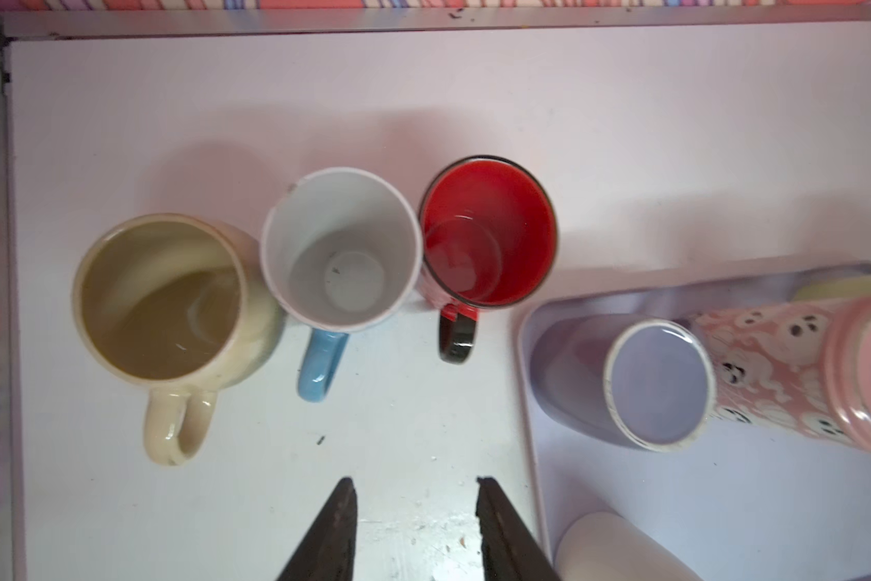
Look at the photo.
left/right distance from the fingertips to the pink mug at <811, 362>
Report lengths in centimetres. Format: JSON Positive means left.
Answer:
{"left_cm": -22.9}
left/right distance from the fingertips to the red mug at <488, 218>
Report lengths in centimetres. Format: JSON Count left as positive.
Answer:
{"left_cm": -6.0}
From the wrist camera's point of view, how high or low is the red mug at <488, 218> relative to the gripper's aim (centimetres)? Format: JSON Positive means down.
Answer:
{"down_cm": -2.1}
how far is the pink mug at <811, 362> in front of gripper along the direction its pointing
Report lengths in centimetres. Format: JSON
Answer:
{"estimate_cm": 10.0}
